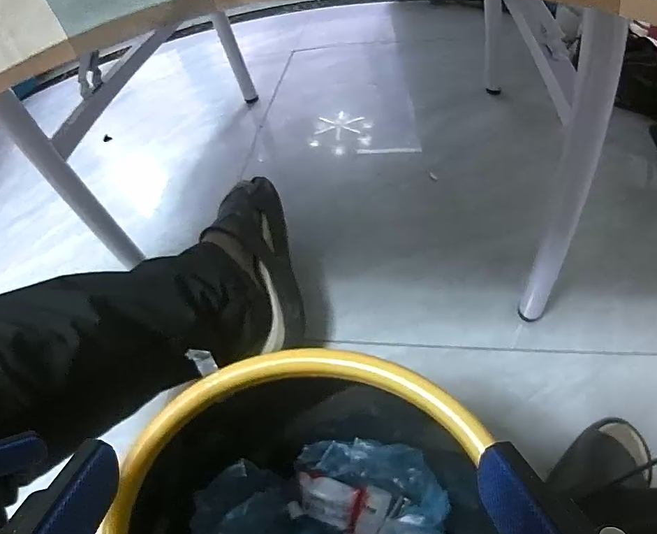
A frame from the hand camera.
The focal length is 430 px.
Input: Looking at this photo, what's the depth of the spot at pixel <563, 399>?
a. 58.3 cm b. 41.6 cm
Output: b.
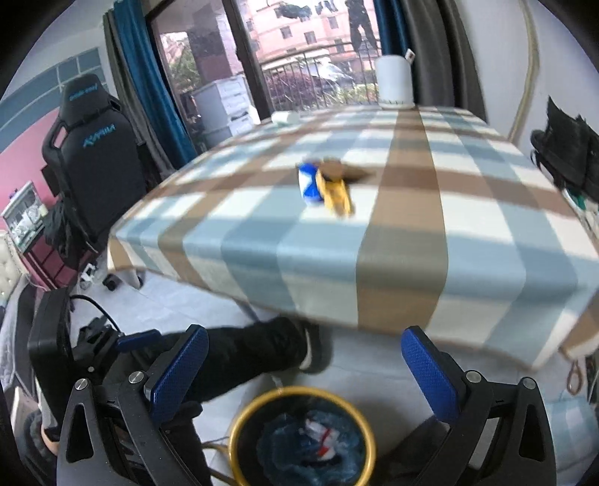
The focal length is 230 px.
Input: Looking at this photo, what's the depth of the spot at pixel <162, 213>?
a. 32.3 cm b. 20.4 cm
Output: a.
